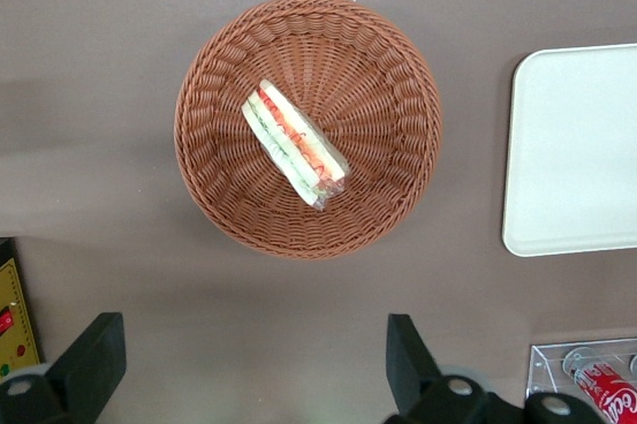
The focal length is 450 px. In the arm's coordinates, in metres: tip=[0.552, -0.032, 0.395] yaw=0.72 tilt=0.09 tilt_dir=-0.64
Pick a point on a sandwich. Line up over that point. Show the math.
Sandwich: at (295, 143)
Going straight down, the gripper lands at: (272, 152)
Offset right in the image ≈ 0.023 m
Offset up in the image ≈ 0.010 m
Image right, in the arm's axes = (cos(yaw), sin(yaw)) = (cos(0.72), sin(0.72)) = (0.752, 0.659)
Image up, in the arm's axes = (-sin(yaw), cos(yaw)) = (-0.659, 0.752)
Move = offset right · image right + offset up · image up = 0.023 · (0.752, 0.659) + 0.010 · (-0.659, 0.752) = (0.011, 0.023) m
Goal = tip + move = (0.552, -0.032) + (0.011, 0.023) = (0.563, -0.009) m
Distance to move = √(0.011² + 0.023²) = 0.025 m
Already lined up (within 0.02 m)? 0.025 ≥ 0.02, so no
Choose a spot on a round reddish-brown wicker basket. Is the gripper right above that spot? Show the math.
Round reddish-brown wicker basket: at (381, 68)
Going straight down, the gripper lands at: (272, 152)
Offset right in the image ≈ 0.126 m
Offset up in the image ≈ 0.081 m
Image right, in the arm's axes = (cos(yaw), sin(yaw)) = (cos(0.72), sin(0.72)) = (0.752, 0.659)
Image up, in the arm's axes = (-sin(yaw), cos(yaw)) = (-0.659, 0.752)
Move = offset right · image right + offset up · image up = 0.126 · (0.752, 0.659) + 0.081 · (-0.659, 0.752) = (0.041, 0.144) m
Goal = tip + move = (0.552, -0.032) + (0.041, 0.144) = (0.593, 0.112) m
Distance to move = √(0.041² + 0.144²) = 0.150 m
Lined up (within 0.02 m)? 0.150 ≥ 0.02, so no
